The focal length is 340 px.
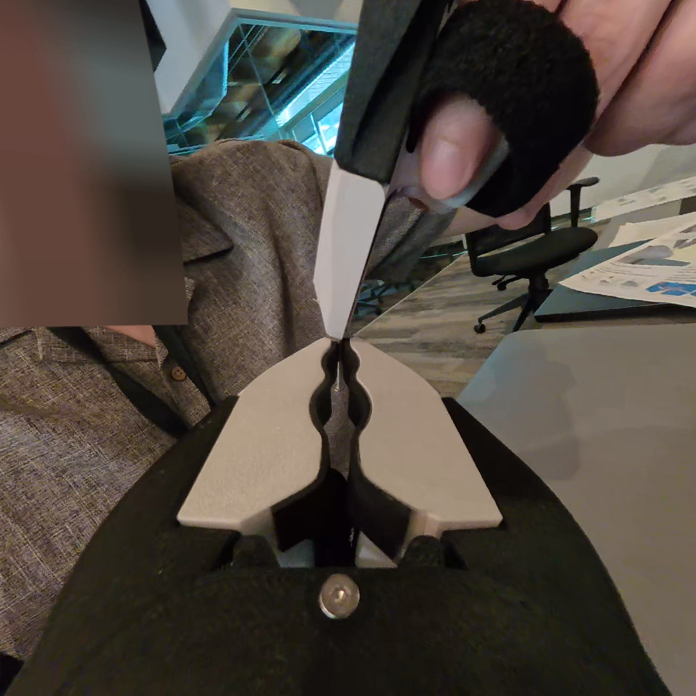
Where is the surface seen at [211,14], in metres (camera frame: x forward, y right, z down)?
(2.414, -0.944, -2.275)

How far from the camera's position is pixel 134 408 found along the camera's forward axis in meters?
0.231

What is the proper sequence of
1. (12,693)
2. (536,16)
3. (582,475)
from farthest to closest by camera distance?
(582,475) → (536,16) → (12,693)

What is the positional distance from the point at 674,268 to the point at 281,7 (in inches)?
126.78

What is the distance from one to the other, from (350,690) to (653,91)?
0.132 meters

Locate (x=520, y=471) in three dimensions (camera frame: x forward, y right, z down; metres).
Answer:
(0.074, 0.038, 0.028)

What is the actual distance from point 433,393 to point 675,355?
0.419m

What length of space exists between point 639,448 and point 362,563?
0.813 feet

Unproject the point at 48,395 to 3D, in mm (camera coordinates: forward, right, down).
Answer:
(210, -193, 32)

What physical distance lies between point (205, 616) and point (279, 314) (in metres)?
0.265

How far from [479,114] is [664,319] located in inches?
22.51

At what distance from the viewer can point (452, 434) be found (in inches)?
3.28

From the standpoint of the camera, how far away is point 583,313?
1.807 feet

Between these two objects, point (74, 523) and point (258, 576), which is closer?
point (258, 576)

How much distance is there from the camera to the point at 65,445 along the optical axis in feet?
0.660

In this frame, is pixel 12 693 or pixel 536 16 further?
pixel 536 16

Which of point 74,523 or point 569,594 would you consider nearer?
point 569,594

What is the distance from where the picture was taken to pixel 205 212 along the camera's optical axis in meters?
0.305

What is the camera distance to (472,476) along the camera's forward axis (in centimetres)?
7.3

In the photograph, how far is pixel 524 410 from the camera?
36.7 cm

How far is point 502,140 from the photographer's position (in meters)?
0.086

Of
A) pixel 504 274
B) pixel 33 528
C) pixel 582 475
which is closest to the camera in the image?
pixel 33 528

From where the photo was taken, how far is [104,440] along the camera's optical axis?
0.212m
